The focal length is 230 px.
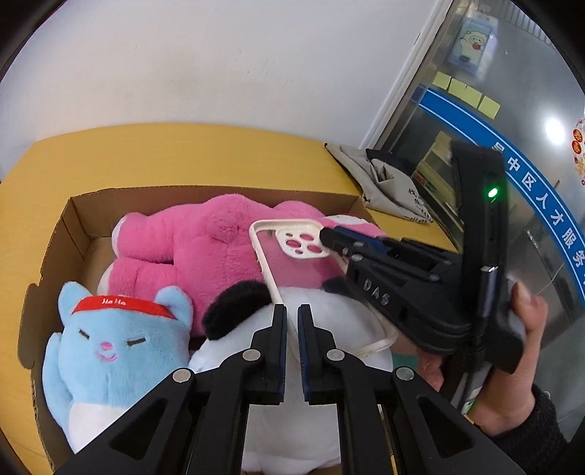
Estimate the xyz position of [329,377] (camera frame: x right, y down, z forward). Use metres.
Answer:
(0.014, 0.045, 0.071)

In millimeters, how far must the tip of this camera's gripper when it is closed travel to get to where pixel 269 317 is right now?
18

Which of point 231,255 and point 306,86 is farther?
point 306,86

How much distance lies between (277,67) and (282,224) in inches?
24.26

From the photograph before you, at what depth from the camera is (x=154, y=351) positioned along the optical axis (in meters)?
0.127

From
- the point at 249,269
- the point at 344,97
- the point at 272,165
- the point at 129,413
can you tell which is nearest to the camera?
the point at 129,413

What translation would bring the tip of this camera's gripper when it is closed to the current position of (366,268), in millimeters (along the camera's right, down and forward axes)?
(48, -24, 3)

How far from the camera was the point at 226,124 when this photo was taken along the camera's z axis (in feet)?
2.081

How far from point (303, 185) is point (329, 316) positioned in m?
0.427

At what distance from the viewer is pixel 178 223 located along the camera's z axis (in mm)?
220

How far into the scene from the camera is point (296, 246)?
21.5cm

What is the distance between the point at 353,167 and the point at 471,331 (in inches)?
25.53

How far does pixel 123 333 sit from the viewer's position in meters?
0.117

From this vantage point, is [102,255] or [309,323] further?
[102,255]

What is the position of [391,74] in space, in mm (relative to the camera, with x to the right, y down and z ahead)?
(402, -701, 613)

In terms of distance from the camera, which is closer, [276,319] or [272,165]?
[276,319]

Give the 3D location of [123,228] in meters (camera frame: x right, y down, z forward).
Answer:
(-0.199, -0.028, 0.215)

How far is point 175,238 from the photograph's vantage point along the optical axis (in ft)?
0.714

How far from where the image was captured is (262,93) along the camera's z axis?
586mm

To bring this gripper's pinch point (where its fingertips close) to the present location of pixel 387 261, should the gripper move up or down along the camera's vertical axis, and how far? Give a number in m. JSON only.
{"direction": "up", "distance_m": 0.029}

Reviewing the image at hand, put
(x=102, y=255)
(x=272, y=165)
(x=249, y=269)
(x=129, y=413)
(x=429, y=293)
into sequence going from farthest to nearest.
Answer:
(x=272, y=165)
(x=102, y=255)
(x=249, y=269)
(x=429, y=293)
(x=129, y=413)

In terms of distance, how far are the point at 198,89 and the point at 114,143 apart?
0.947 feet

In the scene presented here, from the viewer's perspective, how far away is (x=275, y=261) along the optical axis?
0.641 ft

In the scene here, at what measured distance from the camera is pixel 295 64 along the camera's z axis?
0.526 metres

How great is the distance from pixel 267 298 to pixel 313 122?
0.785 meters

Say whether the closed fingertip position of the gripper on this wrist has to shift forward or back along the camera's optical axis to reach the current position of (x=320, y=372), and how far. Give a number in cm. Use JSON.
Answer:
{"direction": "back", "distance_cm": 5.8}

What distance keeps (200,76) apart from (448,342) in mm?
752
